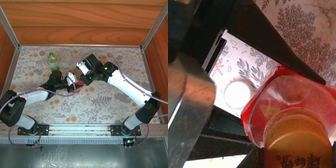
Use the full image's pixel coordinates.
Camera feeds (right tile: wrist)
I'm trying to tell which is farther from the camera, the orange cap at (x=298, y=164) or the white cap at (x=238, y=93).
white cap
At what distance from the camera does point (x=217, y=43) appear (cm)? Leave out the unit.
12.5
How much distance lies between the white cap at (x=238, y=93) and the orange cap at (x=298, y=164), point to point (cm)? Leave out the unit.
24.1
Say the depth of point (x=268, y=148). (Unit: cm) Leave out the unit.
8.8
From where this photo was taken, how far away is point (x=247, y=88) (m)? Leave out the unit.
0.322
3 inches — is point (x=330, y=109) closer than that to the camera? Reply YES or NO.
NO.
